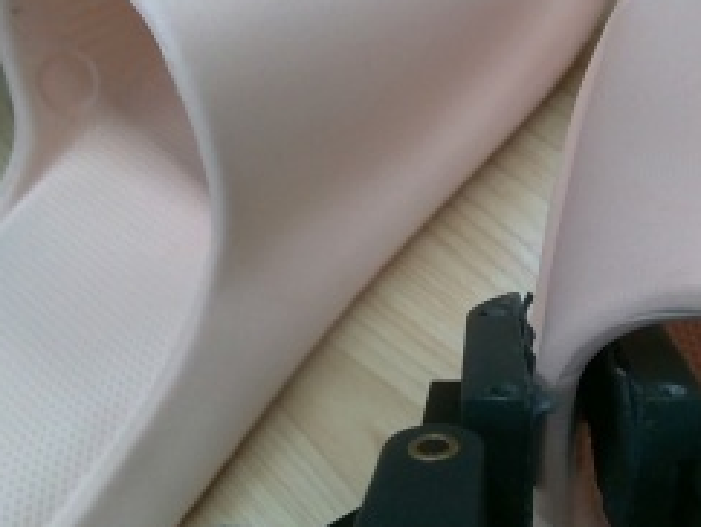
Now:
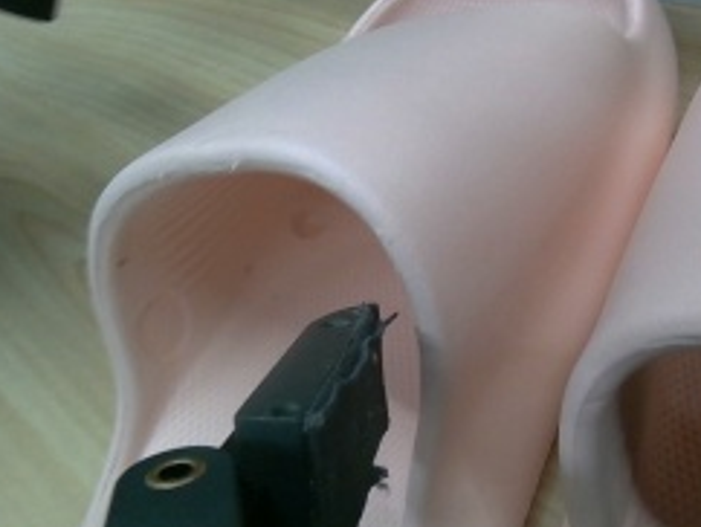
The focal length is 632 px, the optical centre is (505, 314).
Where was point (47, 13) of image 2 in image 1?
moved
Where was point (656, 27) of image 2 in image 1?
out of view
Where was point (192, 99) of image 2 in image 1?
out of view
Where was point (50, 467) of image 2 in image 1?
out of view
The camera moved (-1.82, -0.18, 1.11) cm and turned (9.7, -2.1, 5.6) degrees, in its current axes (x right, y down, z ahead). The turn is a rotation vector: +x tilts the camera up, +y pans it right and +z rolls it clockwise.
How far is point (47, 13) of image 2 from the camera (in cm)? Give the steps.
In image 1: it moved, so can't triangulate
Depth by eye ≈ 14.7 cm
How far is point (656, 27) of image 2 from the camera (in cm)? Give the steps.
In image 1: out of view, so can't triangulate
Depth by eye ≈ 16.1 cm
